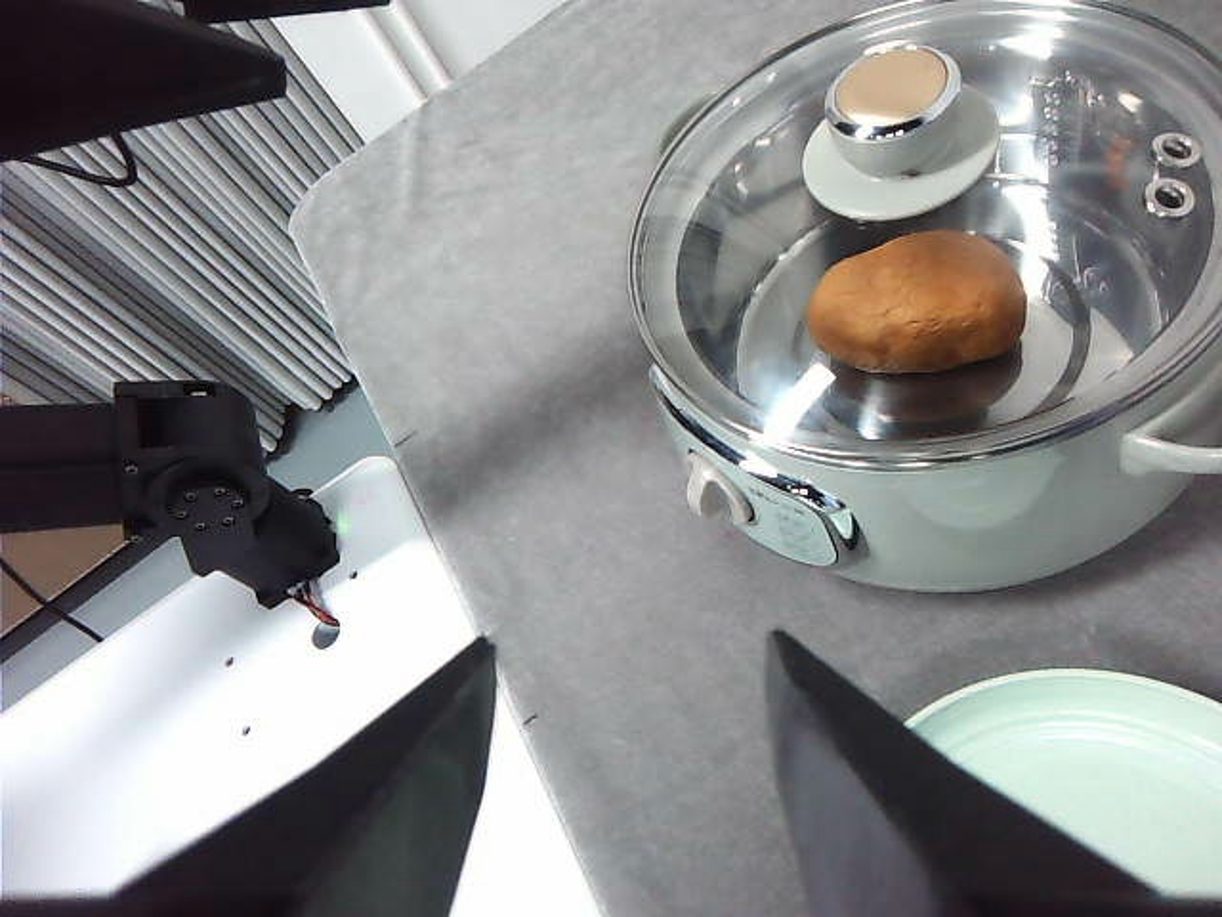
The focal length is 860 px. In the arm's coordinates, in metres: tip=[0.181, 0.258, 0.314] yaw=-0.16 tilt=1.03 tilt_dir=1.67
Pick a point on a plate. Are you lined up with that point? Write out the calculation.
Plate: pixel (1089, 767)
Going straight down, the gripper lands: below the picture
Offset right in the picture ≈ 0.080 m
Offset up in the picture ≈ 0.050 m
Picture right, in the arm's axes = (cos(yaw), sin(yaw)) = (cos(-0.16), sin(-0.16)) = (0.987, -0.159)
Picture up, in the arm's axes = (-sin(yaw), cos(yaw)) = (0.159, 0.987)
Move = offset right · picture right + offset up · picture up = 0.080 · (0.987, -0.159) + 0.050 · (0.159, 0.987) = (0.087, 0.037) m
New position = tip + move = (0.181, 0.258) + (0.087, 0.037) = (0.268, 0.295) m
Distance to move = √(0.087² + 0.037²) = 0.095 m
Lined up (within 0.02 m)? 0.095 ≥ 0.02, so no
